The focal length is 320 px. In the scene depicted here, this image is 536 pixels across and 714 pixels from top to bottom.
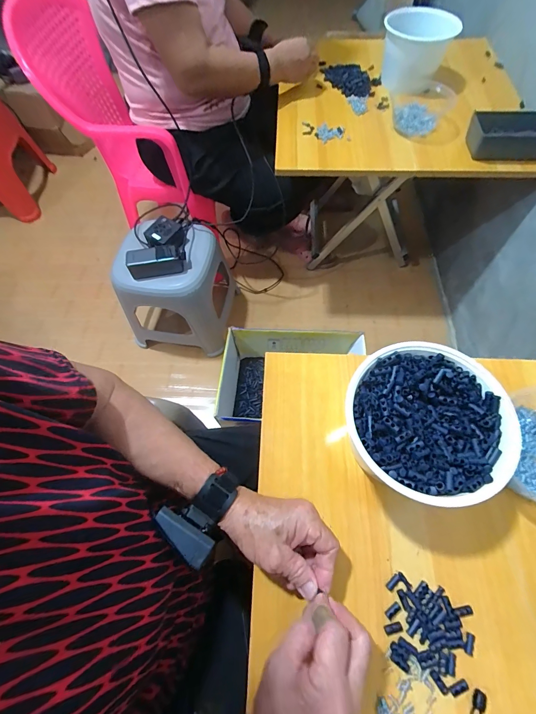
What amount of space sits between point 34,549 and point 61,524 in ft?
0.064

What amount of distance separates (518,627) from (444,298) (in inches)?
40.05

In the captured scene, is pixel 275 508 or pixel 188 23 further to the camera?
pixel 188 23

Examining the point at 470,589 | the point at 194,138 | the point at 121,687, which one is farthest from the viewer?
the point at 194,138

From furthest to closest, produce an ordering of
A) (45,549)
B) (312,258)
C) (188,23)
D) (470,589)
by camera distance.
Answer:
1. (312,258)
2. (188,23)
3. (470,589)
4. (45,549)

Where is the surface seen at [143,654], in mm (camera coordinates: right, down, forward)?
(-113, 272, 291)

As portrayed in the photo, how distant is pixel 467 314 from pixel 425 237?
1.591 feet

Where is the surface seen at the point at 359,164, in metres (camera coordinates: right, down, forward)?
(0.196, -0.413, 0.685)

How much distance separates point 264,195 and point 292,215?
0.101m

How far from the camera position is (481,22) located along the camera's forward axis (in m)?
0.960

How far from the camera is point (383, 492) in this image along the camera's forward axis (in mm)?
401

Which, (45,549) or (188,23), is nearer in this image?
(45,549)

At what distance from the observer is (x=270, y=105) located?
833mm

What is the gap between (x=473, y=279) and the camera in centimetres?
96.3

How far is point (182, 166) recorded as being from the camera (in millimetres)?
855

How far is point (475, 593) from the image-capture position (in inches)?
13.82

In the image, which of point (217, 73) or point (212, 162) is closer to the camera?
point (217, 73)

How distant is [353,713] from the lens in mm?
241

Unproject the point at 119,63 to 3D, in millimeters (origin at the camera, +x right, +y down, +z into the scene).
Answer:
(-336, -664, 721)

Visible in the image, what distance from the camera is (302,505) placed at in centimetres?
33.2

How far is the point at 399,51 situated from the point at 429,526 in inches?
38.85

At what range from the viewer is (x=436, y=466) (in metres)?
0.318

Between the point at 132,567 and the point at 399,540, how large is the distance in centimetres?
29.3
